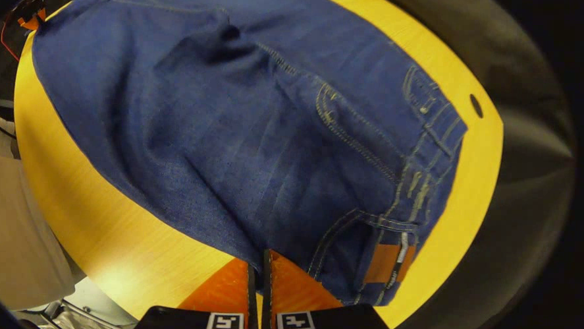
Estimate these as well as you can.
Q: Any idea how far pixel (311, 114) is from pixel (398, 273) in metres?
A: 0.171 m
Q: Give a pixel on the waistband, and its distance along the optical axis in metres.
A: (423, 182), 0.167 m
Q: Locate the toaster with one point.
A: I'd need a view that shows the toaster, and this one doesn't.
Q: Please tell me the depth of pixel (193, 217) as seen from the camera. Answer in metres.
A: 0.129 m
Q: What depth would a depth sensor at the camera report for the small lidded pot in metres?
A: I don't see the small lidded pot anywhere in the frame.
